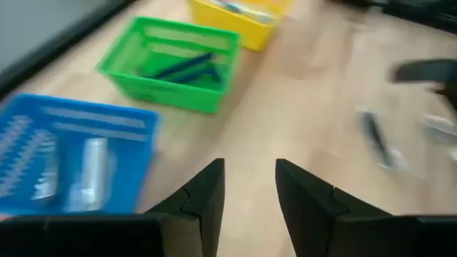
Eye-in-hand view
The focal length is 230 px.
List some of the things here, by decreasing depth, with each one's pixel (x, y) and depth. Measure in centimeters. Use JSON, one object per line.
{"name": "yellow plastic bin", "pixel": [255, 36], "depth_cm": 35.5}
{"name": "green plastic bin", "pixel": [149, 45], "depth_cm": 34.2}
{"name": "dark blue pen", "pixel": [191, 63], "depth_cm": 32.3}
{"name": "dark blue pen", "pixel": [187, 78], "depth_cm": 31.7}
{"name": "blue plastic bin", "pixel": [130, 133], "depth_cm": 25.6}
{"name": "clear plastic object", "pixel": [91, 190], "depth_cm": 23.4}

